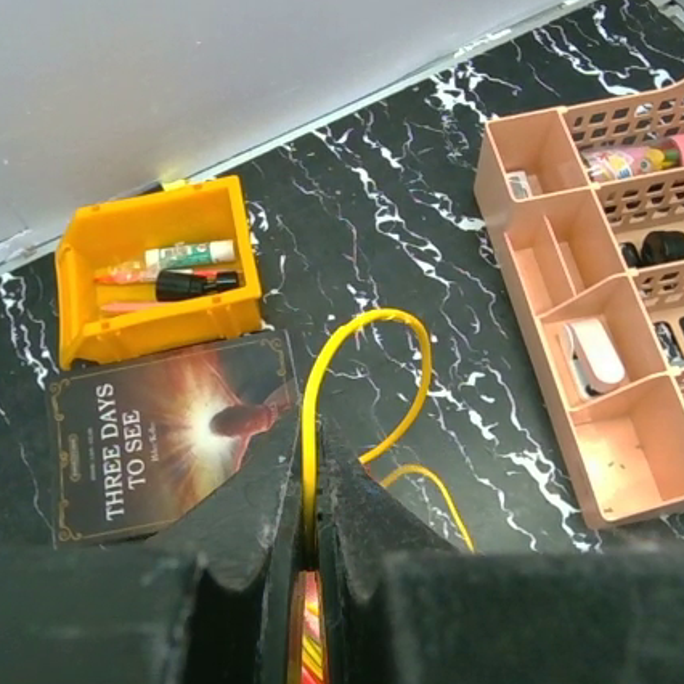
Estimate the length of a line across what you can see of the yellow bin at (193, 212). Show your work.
True size ≈ 13.2 cm
Edge pixels: (134, 198), (165, 349)
Size in pixels = √((165 - 134)² + (349 - 198)²) = 154 px
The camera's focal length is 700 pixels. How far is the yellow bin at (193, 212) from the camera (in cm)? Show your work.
Depth = focal length · true size / size in pixels = 700 · 13.2 / 154 = 60.0 cm
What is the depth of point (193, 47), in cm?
59.1
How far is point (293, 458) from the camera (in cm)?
11.2
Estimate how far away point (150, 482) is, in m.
0.552
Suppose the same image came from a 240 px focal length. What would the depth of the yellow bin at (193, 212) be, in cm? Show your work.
Depth = focal length · true size / size in pixels = 240 · 13.2 / 154 = 20.6 cm
